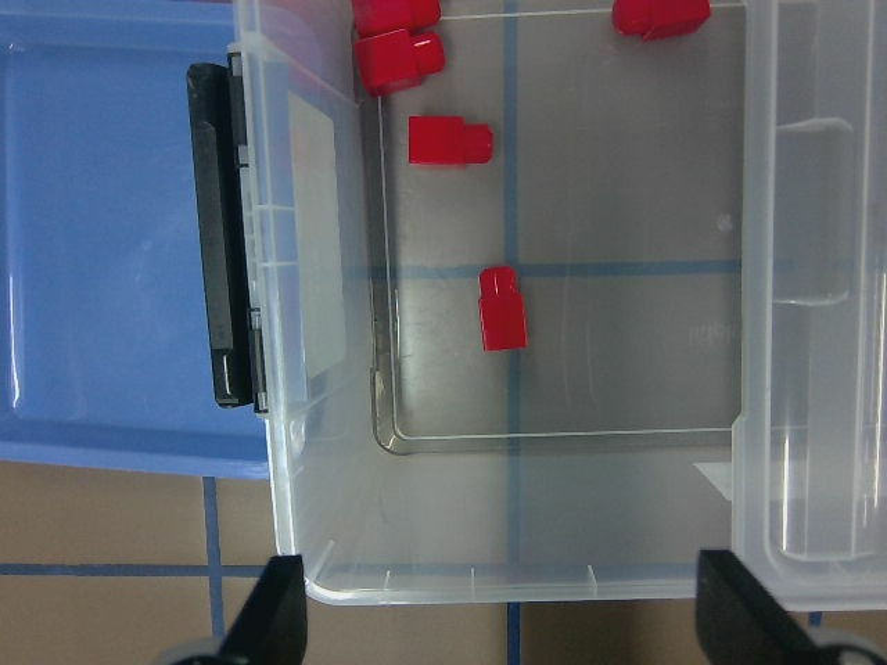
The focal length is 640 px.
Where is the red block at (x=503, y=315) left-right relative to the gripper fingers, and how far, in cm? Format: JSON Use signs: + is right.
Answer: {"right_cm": 2.4}
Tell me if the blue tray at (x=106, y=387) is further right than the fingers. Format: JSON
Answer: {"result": false}
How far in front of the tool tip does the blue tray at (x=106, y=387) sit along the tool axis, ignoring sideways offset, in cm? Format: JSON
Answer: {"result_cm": 33.4}
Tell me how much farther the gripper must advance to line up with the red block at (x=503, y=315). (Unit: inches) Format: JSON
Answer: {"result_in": 11.3}
